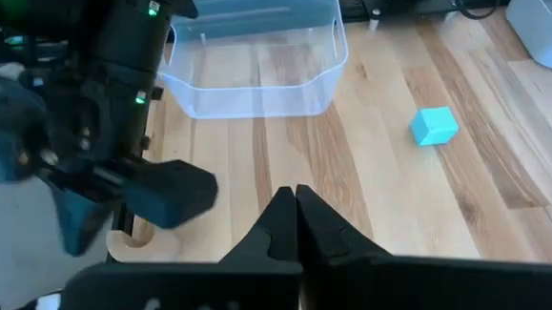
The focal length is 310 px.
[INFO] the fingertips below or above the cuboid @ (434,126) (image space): below
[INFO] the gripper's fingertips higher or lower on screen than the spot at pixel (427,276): higher
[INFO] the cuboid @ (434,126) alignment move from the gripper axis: 17 cm right, then 3 cm down
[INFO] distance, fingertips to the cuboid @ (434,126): 26 cm
